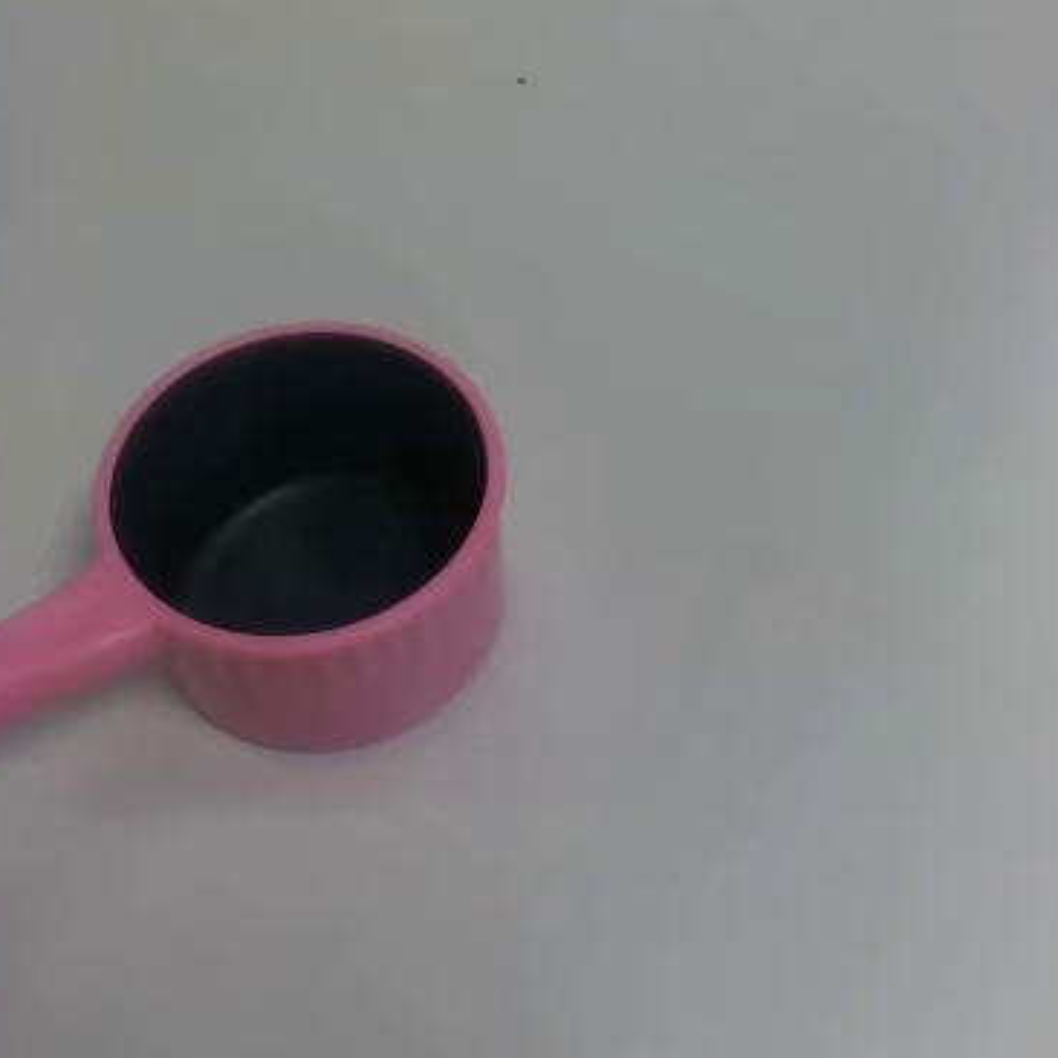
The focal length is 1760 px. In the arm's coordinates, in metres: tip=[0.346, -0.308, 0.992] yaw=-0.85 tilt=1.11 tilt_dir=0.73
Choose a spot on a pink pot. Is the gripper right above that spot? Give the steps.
Pink pot: pixel (302, 533)
Where the gripper would land: below the picture
Offset right in the picture ~ -0.080 m
Offset up in the picture ~ 0.213 m
Picture right, in the arm's axes = (cos(yaw), sin(yaw)) = (cos(-0.85), sin(-0.85)) = (0.660, -0.751)
Picture up, in the arm's axes = (-sin(yaw), cos(yaw)) = (0.751, 0.660)
Move = offset right * picture right + offset up * picture up = -0.080 * (0.660, -0.751) + 0.213 * (0.751, 0.660) = (0.107, 0.201) m
Goal = tip + move = (0.346, -0.308) + (0.107, 0.201) = (0.453, -0.107) m
Length of the move = sqrt(0.107**2 + 0.201**2) = 0.228 m
Lined up (within 0.02 m)? 0.228 >= 0.02, so no
